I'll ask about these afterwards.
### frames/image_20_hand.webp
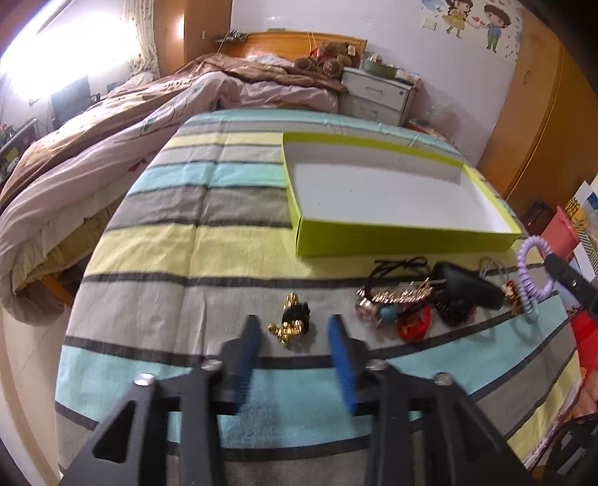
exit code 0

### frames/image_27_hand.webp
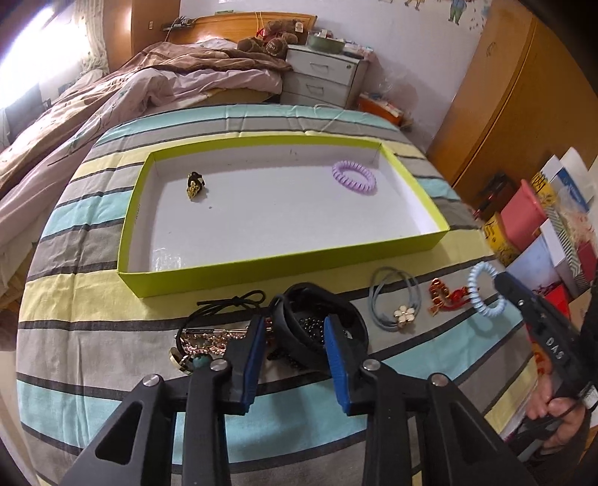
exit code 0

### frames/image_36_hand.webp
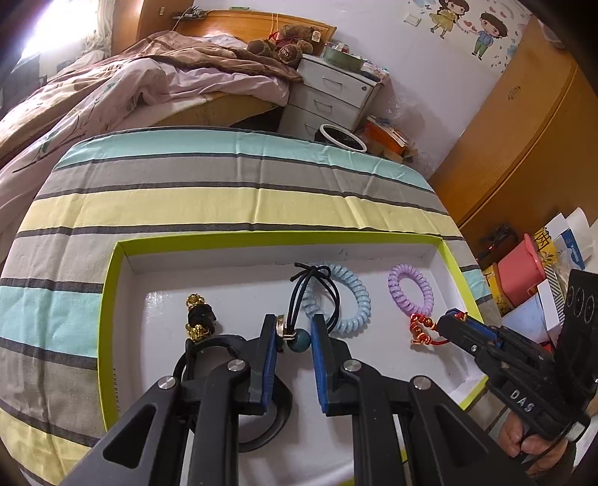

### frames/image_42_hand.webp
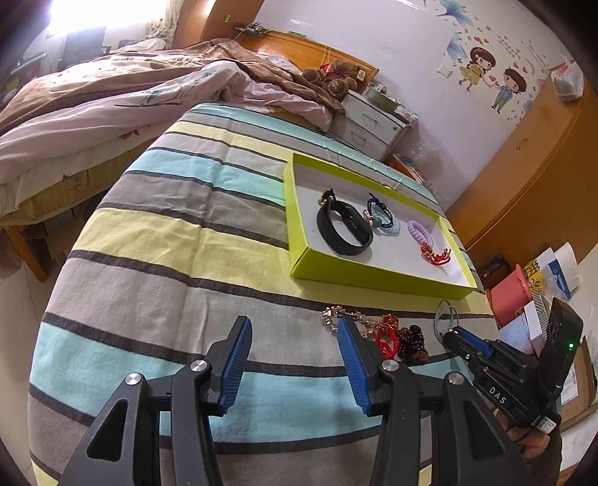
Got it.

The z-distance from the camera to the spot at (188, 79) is 44.5 centimeters.
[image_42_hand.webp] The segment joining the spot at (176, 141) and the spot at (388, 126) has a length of 122.8 centimeters.
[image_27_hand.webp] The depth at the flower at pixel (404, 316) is 15.4 centimeters.
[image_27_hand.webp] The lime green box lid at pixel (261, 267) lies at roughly 14.5 centimeters from the camera.
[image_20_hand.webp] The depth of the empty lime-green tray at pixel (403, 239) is 15.4 centimeters.
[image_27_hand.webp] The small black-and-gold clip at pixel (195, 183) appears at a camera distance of 18.7 centimeters.
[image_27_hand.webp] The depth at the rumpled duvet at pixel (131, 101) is 40.8 centimeters.
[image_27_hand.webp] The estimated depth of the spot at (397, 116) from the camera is 111.6 centimeters.
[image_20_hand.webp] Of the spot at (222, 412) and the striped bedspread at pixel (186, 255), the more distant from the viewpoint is the striped bedspread at pixel (186, 255).
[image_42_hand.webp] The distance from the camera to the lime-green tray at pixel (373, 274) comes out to 18.4 centimeters.
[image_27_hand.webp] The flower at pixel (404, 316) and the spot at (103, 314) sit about 22.8 centimeters from each other.
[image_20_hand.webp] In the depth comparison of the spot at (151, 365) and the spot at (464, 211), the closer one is the spot at (151, 365).
